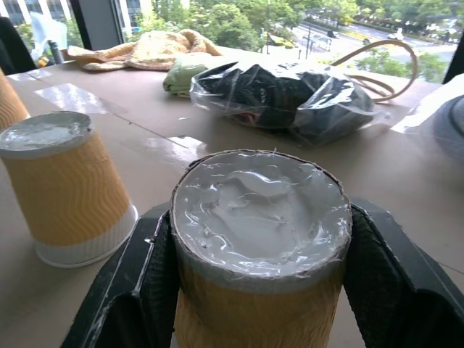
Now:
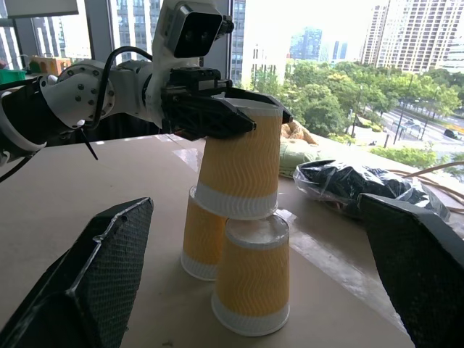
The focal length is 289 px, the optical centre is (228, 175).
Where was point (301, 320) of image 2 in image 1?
hidden
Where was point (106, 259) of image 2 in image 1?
on the gripper
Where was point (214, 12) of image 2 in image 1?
out of view
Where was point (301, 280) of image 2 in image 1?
hidden
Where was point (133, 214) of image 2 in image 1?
on the gripper
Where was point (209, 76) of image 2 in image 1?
out of view
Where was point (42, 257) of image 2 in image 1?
out of view
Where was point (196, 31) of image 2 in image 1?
out of view
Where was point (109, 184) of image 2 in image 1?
out of view
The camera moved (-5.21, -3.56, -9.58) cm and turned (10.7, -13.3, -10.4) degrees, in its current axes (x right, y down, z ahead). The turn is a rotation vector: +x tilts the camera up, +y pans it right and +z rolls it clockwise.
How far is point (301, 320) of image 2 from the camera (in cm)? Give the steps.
In image 1: hidden, so can't triangulate
Depth by eye ≈ 25.1 cm
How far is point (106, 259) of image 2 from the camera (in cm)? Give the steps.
In image 1: it moves with the camera, so can't triangulate
Depth by eye ≈ 6.7 cm
